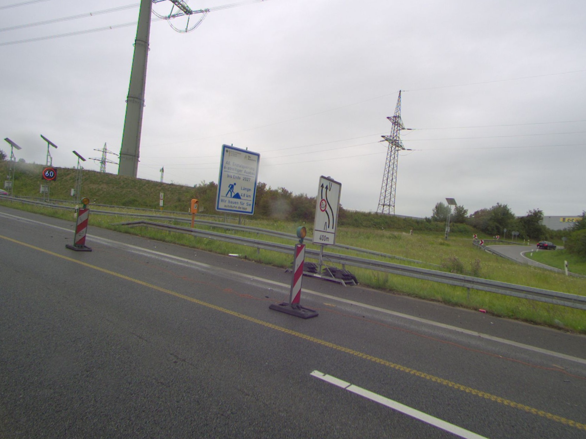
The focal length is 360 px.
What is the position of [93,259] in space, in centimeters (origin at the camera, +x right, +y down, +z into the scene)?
(-505, 100, 953)

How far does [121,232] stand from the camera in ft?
63.2

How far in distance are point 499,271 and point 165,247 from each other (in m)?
14.6

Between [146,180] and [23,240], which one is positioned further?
[146,180]

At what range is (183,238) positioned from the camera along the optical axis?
17552mm

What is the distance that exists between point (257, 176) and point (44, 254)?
17.2m

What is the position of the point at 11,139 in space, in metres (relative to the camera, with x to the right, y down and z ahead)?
(-28.88, -7.84, 39.38)

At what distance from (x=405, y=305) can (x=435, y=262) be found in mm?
8815

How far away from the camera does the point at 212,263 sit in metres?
11.5

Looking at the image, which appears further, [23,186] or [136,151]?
[136,151]

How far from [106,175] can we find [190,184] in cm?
1479

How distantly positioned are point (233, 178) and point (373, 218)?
2032 inches

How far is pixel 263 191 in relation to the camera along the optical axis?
67.5 meters

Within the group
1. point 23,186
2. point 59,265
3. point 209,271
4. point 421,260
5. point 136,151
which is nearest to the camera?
point 59,265

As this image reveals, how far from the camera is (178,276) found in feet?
28.0

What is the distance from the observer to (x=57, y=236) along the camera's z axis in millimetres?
13891

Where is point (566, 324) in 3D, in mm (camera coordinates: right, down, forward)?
(6288, 2317, 7857)

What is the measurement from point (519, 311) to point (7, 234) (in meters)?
15.6

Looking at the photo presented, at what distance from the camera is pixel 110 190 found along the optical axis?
209 ft

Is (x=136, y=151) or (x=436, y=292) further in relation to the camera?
(x=136, y=151)

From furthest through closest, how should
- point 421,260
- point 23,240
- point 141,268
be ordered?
point 421,260
point 23,240
point 141,268

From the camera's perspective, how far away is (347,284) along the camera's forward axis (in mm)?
10497

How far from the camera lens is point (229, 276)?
9391 millimetres
